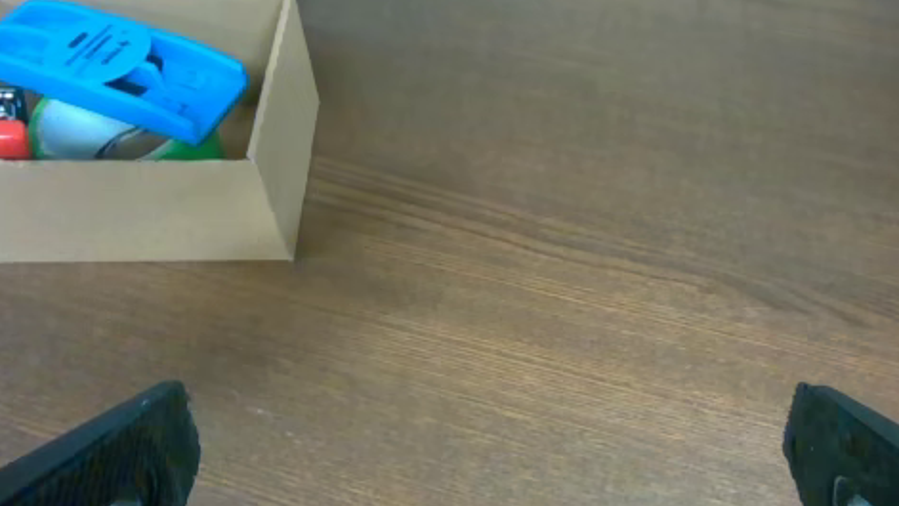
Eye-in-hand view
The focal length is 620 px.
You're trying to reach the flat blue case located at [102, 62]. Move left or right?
left
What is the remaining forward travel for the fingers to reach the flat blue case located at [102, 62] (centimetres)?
25.4
